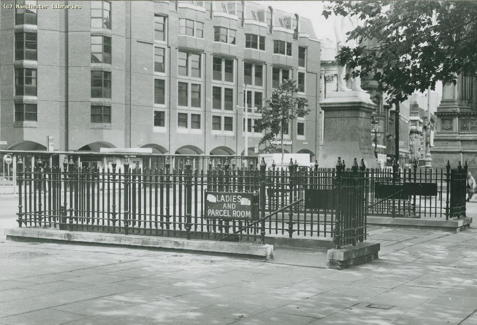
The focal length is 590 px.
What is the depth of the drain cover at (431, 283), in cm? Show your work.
Edge pixels: (420, 282), (440, 283)
Physical size ≈ 30.1 cm
Apparent size = √((440 − 420)² + (283 − 282)²) = 20 px
Depth = focal length × physical size / apparent size = 590 × 30.1 / 20 = 888.0 cm
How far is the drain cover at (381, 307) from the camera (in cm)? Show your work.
Edge pixels: (367, 305), (392, 307)
Physical size ≈ 31.8 cm
Apparent size = √((392 − 367)² + (307 − 305)²) = 25 px
Depth = focal length × physical size / apparent size = 590 × 31.8 / 25 = 750.5 cm
